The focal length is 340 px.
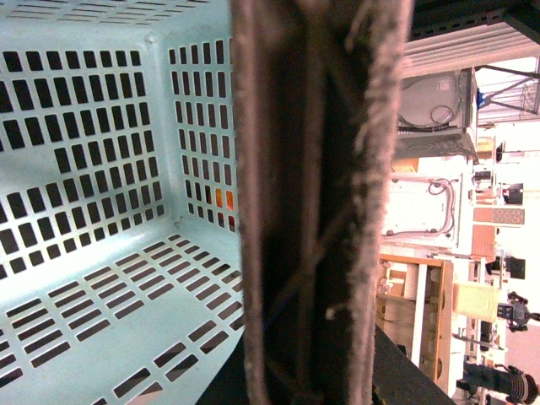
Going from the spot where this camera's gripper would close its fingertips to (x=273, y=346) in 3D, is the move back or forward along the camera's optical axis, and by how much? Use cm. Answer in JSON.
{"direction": "back", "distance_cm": 4.2}

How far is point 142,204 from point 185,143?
4.6 cm

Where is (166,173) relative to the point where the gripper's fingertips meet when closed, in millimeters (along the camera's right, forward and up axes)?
(-73, 108, 42)

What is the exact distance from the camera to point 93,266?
0.605 feet

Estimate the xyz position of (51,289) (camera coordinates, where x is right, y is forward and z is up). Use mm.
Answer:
(-111, 170, -42)

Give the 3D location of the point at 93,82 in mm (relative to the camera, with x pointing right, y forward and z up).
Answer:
(-95, 180, 67)

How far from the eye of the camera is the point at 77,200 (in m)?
0.171

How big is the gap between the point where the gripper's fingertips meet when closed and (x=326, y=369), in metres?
0.045

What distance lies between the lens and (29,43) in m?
0.169

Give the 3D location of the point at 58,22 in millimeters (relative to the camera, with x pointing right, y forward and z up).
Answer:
(-115, 182, 100)

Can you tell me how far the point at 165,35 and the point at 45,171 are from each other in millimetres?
129

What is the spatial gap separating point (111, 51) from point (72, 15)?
0.025 metres

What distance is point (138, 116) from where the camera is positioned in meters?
0.197

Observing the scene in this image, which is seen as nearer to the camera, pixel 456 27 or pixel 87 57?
pixel 87 57

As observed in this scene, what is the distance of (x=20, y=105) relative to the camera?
153mm

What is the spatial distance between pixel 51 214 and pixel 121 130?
2.27 inches

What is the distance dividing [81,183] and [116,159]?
2.3cm

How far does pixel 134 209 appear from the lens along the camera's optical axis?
0.198 m

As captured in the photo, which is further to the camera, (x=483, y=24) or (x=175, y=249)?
(x=483, y=24)

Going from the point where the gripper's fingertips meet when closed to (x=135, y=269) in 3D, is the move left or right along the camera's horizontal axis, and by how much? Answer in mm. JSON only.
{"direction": "left", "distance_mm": 84}

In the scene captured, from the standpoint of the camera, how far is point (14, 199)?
0.498 feet

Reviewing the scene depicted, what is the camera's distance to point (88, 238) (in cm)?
18.0

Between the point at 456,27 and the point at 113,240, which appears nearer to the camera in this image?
the point at 113,240

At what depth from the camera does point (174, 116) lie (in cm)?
21.2

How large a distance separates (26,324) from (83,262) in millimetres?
39
